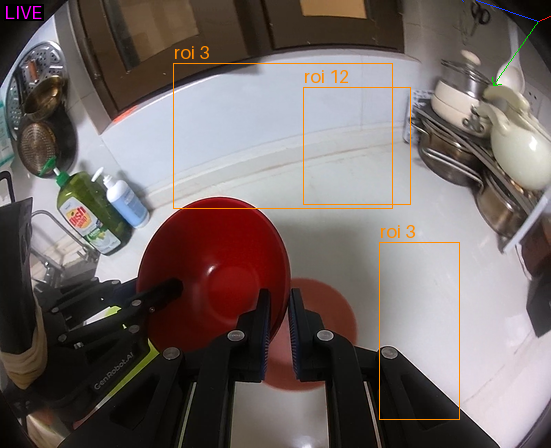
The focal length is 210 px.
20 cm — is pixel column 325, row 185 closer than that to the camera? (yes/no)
no
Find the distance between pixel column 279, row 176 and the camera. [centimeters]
46.2
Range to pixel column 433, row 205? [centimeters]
34.4
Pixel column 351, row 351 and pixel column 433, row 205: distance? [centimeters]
41.2
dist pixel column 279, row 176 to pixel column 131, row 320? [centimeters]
41.8
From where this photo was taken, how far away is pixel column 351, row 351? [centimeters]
6.8
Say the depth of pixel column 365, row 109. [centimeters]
40.6
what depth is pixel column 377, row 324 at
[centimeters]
24.9
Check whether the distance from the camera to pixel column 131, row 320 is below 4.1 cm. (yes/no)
no
